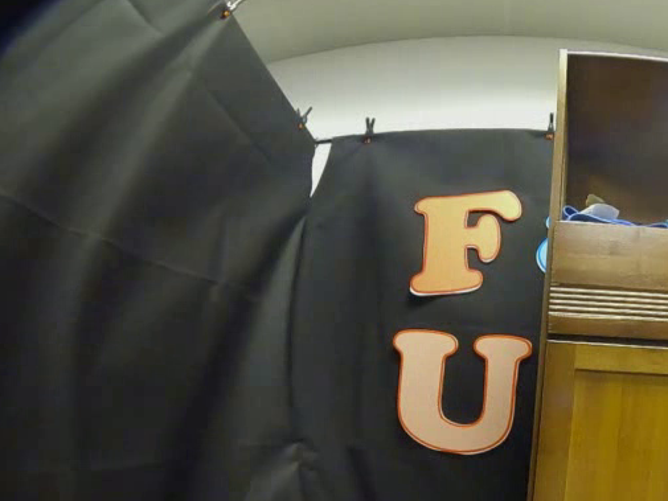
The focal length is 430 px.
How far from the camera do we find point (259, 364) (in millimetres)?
945

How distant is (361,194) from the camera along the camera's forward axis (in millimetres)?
1242

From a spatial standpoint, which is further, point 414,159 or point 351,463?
point 414,159

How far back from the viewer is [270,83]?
1077 millimetres

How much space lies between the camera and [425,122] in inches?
54.96

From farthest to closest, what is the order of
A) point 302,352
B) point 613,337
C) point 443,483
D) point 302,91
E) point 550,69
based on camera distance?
point 302,91 → point 550,69 → point 302,352 → point 443,483 → point 613,337

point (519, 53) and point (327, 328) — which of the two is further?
point (519, 53)

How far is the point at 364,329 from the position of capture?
1.05 meters

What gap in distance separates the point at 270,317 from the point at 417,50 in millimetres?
2060

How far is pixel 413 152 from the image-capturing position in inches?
49.98

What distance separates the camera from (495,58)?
2.02m

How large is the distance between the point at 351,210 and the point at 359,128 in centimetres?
43.8

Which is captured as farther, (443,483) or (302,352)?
(302,352)

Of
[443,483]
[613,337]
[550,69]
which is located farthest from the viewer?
[550,69]

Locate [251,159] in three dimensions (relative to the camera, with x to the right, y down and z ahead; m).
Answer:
(-0.221, -0.257, 1.035)

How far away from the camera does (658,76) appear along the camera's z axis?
563mm

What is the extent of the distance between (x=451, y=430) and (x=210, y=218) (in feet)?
2.48

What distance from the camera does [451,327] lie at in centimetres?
93.9

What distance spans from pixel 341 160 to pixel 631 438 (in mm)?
1202

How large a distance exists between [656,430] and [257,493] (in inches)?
32.99

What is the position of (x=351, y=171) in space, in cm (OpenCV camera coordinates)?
(3.8, -27.5, 130.4)

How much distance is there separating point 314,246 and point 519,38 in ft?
6.24

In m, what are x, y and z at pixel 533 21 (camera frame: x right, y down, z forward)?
(0.916, -1.595, 1.980)
